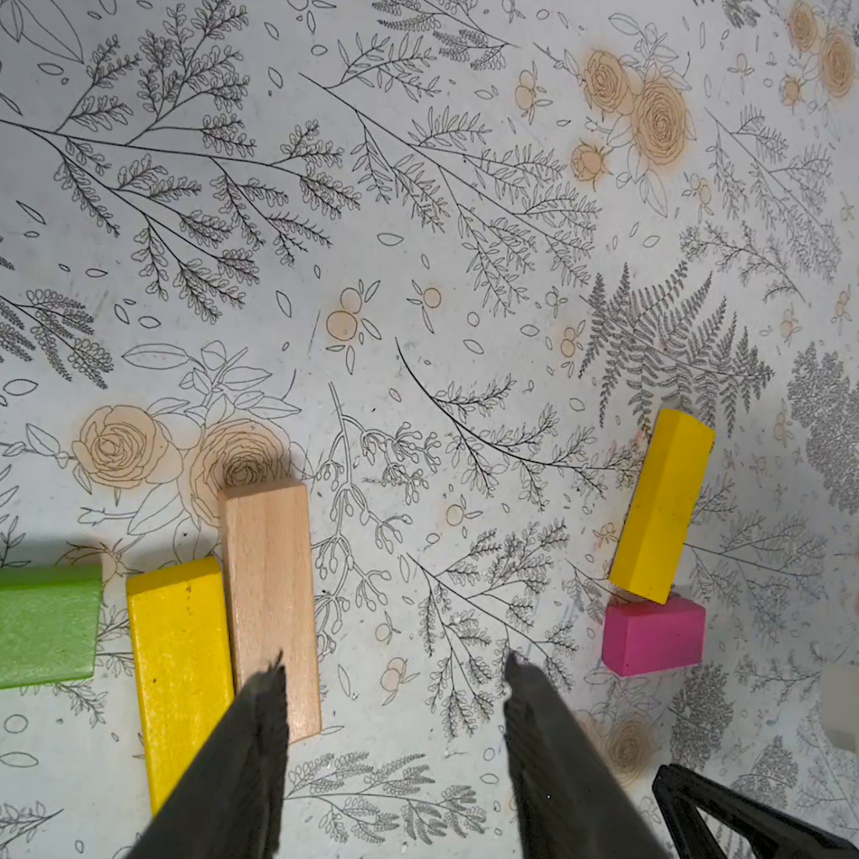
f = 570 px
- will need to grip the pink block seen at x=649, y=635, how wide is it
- I'd put it at 3.5 centimeters.
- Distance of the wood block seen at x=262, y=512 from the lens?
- It's 20.0 centimeters away.
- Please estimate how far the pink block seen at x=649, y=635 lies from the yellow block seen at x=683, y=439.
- I'd say 9.6 centimeters.
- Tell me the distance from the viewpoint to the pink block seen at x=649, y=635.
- 29.2 centimeters, roughly.
